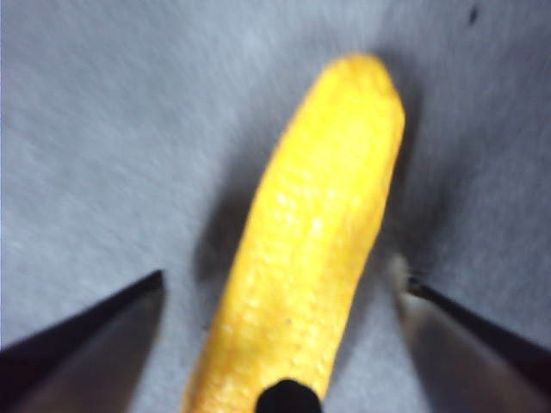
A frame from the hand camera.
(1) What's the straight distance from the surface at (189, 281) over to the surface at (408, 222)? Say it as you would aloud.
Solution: Eight centimetres
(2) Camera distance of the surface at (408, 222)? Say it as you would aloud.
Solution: Thirteen centimetres
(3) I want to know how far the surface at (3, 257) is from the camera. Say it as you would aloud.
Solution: Fifteen centimetres
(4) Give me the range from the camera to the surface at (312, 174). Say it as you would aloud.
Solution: Ten centimetres
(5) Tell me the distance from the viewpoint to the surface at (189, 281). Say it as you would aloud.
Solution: Fifteen centimetres
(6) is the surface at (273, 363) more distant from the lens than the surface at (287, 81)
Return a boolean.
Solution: False
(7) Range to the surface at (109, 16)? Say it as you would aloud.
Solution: Fourteen centimetres
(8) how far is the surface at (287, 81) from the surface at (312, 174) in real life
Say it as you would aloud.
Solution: Five centimetres
